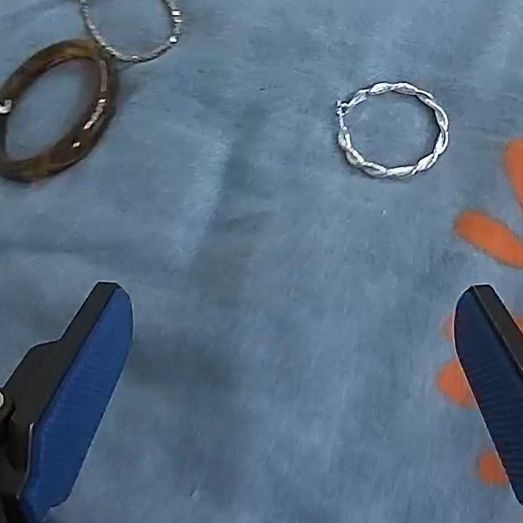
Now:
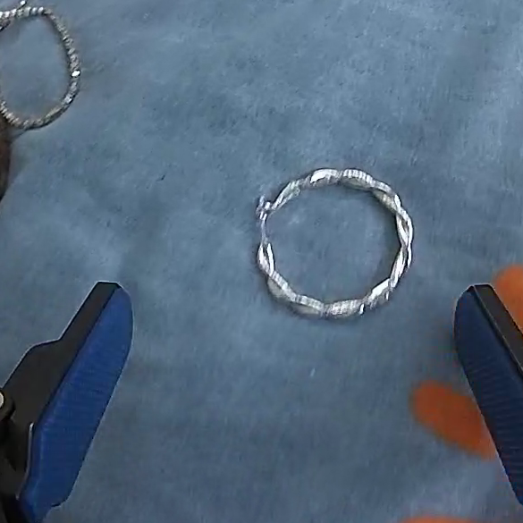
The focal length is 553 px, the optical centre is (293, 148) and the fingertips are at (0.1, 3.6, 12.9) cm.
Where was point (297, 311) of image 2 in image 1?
[368, 173]
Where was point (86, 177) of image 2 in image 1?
[196, 92]
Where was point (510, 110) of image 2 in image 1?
[512, 46]
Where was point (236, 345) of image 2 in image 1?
[327, 196]
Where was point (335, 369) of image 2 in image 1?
[400, 209]
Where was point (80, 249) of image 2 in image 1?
[194, 142]
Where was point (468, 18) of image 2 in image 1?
out of view
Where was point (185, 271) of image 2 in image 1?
[284, 151]
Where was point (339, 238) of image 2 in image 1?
[396, 126]
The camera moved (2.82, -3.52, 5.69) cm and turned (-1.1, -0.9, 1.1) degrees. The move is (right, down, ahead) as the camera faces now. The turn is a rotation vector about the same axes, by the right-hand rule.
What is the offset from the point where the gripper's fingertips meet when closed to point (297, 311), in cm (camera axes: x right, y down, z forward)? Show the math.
In image 1: (368, 173)
Lens distortion: small
Corrected for the turn = (368, 173) rotated by (1.1, 0.9, -1.1) degrees = (377, 161)
Disparity in y = 161 − 311 = -150 px
Pixels from centre = 161 − 148 = 13 px
Depth = (focal length × move down − pixels from centre × move ahead) / disparity = (553 × (-3.52) − 13 × 5.69) / (-150) = (-1946.56 − 73.97) / (-150) = -2020.53 / (-150) = 13.5 cm
Right of the camera = (x − centre x) × depth / focal length = (297 − 293) × 13.5 / 553 = 0.1 cm
Down from the camera = (y − centre y) × depth / focal length = (311 − 148) × 13.5 / 553 = 4.0 cm
From the fingertips = (right, down, depth) − fingertips = (0.1, 4.0, 13.5) − (0.1, 3.6, 12.9) = (0.0, 0.4, 0.6) cm
Is that point where the fingertips would close? yes
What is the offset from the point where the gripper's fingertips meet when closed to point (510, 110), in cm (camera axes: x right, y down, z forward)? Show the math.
In image 1: (512, 46)
Lens distortion: too large to triangulate
Depth ≈ 14.2 cm
Right of the camera ≈ 5.9 cm
Down from the camera ≈ -1.0 cm
From the fingertips = (right, down, depth) − fingertips = (5.9, -1.0, 14.2) − (0.1, 3.6, 12.9) = (5.8, -4.6, 1.3) cm
Is that point where the fingertips would close? no
